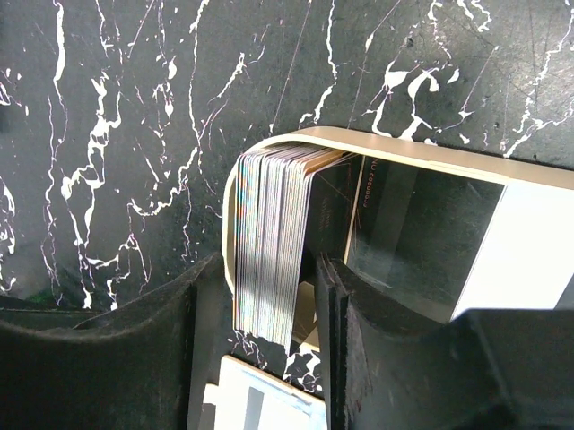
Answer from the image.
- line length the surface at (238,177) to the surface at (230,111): 0.08 m
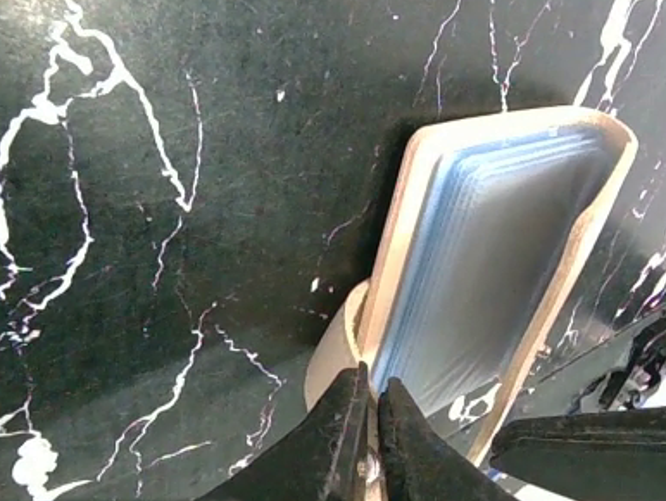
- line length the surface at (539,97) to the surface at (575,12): 0.02 m
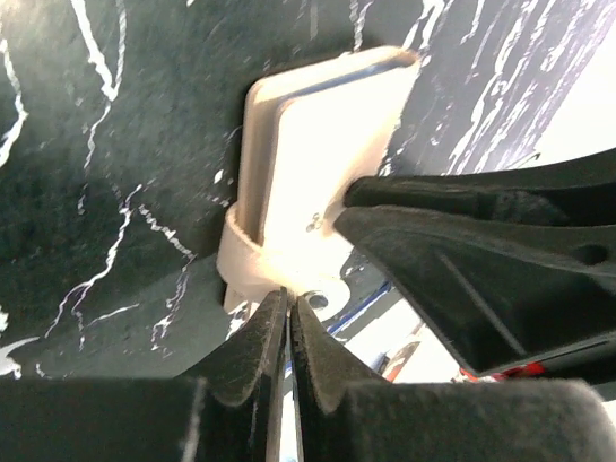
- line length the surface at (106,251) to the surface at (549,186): 0.14 m
